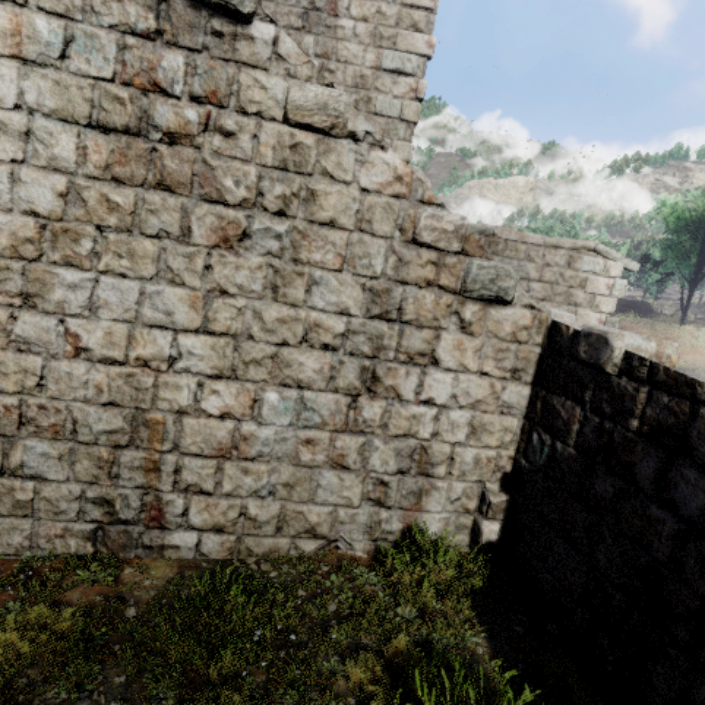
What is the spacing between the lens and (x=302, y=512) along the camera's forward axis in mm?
5827

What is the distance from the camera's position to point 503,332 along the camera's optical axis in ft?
19.7

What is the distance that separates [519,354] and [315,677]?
4.22 m

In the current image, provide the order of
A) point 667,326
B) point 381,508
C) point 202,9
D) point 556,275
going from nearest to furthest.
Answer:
point 202,9
point 381,508
point 556,275
point 667,326

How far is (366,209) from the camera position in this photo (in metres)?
5.29

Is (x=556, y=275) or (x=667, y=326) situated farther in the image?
(x=667, y=326)

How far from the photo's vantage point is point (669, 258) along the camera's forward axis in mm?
40157

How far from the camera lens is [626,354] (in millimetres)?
4844

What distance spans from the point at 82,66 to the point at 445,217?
4.07 metres

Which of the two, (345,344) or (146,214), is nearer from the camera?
(146,214)

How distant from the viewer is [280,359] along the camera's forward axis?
5.38m

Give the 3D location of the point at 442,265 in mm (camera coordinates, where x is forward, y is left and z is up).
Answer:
(5632, -1067, 1055)

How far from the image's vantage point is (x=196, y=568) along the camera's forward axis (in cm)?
549

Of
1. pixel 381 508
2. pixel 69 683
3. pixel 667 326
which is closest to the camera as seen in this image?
pixel 69 683

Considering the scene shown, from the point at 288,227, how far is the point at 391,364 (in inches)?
79.7

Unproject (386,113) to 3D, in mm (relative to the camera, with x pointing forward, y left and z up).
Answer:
(9469, -689, 4915)

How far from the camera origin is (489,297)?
5.76 metres

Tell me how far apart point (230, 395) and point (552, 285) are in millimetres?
9069

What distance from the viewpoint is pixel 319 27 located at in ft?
29.9

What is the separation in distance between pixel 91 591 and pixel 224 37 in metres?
5.92

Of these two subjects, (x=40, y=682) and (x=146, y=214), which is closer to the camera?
(x=40, y=682)

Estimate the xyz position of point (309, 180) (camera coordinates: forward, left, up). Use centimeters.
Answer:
(508, 48, 190)

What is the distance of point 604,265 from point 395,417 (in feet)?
27.7
